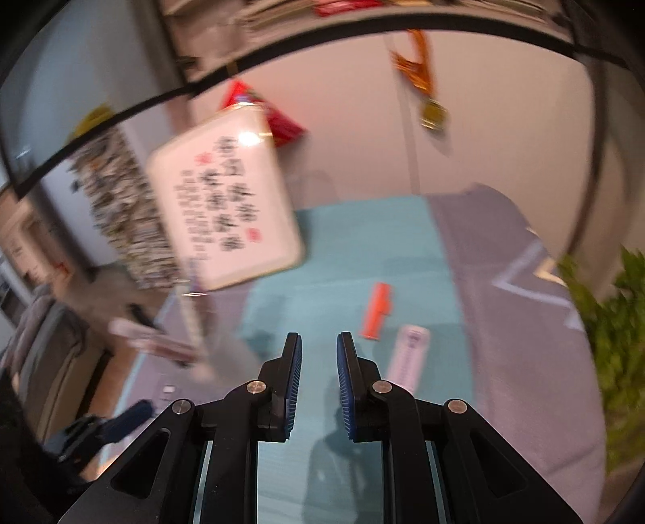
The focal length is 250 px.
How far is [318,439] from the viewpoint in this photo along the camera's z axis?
173mm

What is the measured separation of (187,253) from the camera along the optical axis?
33.5 centimetres

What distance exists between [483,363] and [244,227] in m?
0.320

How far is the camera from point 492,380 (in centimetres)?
16.1

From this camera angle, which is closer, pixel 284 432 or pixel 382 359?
pixel 284 432

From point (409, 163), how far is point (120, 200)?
121.0 centimetres

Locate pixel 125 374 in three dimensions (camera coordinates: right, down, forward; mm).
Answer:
(-1053, 538, 960)

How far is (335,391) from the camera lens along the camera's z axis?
0.202 metres

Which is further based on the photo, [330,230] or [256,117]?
[330,230]

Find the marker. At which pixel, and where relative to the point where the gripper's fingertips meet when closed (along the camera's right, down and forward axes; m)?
[376, 310], offset (0.055, -0.001, 0.112)

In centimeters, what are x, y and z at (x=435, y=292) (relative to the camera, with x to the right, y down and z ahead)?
(12.2, 1.8, 24.3)

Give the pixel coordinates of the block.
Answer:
(407, 354)

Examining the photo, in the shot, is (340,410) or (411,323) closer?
(340,410)

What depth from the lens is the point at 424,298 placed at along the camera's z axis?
24.3 cm

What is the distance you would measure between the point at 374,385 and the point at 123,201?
127.4cm

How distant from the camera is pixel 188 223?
1.052 feet

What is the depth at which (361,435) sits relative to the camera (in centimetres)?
6.7

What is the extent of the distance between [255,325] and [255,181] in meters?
0.183

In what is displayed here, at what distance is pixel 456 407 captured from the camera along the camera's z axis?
6.4 cm
